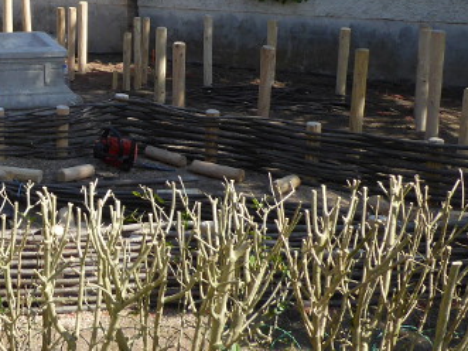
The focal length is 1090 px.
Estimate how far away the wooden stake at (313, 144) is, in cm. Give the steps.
Opposite edges: (313, 121), (313, 161)
Actual span ≈ 26.6 cm
Span in pixels = 161 − 121 = 40 px
Distance from the camera = focal length × actual span / span in pixels = 1090 × 26.6 / 40 = 724.9 cm
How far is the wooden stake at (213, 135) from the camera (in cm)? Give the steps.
Opposite edges: (212, 108), (212, 160)
Actual span ≈ 36.4 cm
Span in pixels = 160 − 108 = 52 px
Distance from the camera = focal length × actual span / span in pixels = 1090 × 36.4 / 52 = 763.0 cm
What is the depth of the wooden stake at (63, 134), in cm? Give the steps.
Opposite edges: (63, 105), (63, 157)
Actual span ≈ 37.6 cm
Span in pixels = 157 − 105 = 52 px
Distance from the camera = focal length × actual span / span in pixels = 1090 × 37.6 / 52 = 788.2 cm
